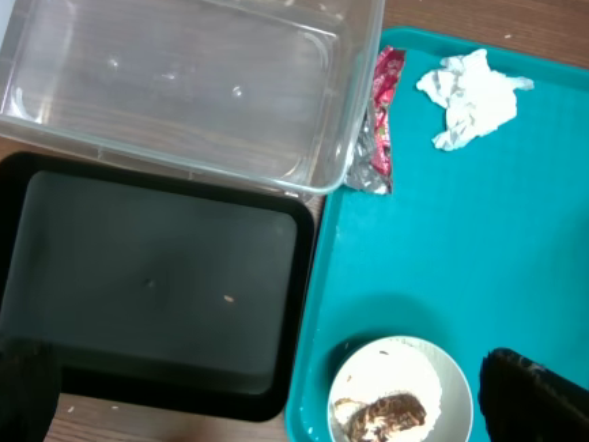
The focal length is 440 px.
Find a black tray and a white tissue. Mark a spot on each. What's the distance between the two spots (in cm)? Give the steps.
Black tray: pixel (142, 268), depth ≈ 39.6 cm
White tissue: pixel (471, 90), depth ≈ 40.2 cm
Gap in the image plane ≈ 34.0 cm
Depth gap = 40.2 − 39.6 = 0.6 cm
Straight-line distance = √(gap in the image plane² + depth gap²) = √(34.0² + 0.6²) = 34.0 cm
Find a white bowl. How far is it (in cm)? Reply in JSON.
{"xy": [453, 414], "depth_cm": 37.8}
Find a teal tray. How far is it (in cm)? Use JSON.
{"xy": [459, 264], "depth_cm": 41.7}
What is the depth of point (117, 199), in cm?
40.0
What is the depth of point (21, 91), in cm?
40.1
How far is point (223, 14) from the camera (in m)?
0.420
